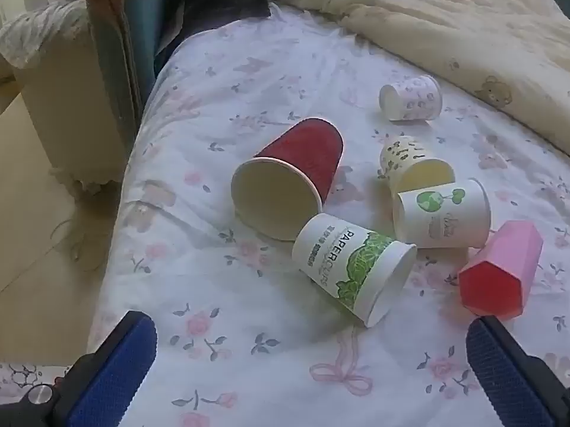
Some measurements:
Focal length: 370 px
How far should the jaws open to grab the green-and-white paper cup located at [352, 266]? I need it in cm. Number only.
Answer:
5.7
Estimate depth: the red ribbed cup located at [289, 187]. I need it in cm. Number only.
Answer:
29.9
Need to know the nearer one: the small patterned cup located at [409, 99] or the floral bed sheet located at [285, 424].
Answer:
floral bed sheet
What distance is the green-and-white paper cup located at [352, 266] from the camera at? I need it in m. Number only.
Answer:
0.256
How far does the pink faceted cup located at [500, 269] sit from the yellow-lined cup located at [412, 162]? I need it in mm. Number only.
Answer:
131
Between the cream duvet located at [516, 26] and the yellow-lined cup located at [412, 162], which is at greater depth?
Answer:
cream duvet
